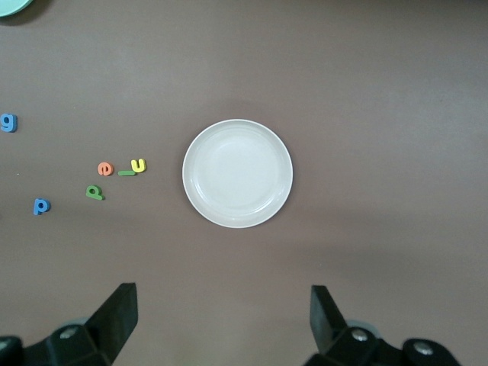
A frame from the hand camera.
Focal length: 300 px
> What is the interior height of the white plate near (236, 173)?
2 centimetres
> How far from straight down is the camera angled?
10 deg
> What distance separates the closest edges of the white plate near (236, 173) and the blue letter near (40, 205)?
27 centimetres
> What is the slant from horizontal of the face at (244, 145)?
2 deg
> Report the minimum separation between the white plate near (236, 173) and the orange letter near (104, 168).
13 centimetres
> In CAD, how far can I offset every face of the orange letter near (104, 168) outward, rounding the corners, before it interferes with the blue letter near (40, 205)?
12 centimetres
